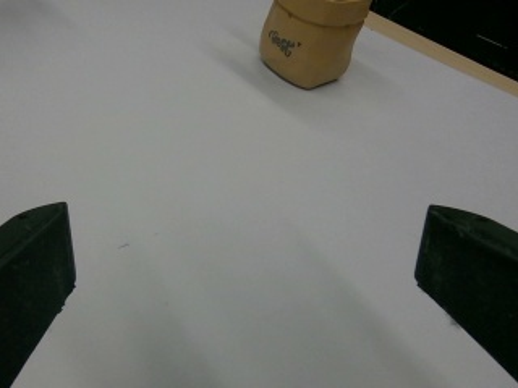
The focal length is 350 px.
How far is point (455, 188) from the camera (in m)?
0.249
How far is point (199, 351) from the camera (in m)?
0.164
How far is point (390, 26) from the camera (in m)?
0.481
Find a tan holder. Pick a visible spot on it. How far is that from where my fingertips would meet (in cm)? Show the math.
Where the fingertips would meet: pixel (241, 213), depth ≈ 11.2 cm
Tan holder: pixel (313, 28), depth ≈ 27.6 cm
Forward = object depth − fingertip depth = 27.6 − 11.2 = 16.4 cm
Right of the fingertips ≈ 7.0 cm
Down from the fingertips ≈ -13.7 cm
Straight-line distance = √(forward² + right² + down²) = √(16.4² + 7.0² + (-13.7)²) = 22.5 cm
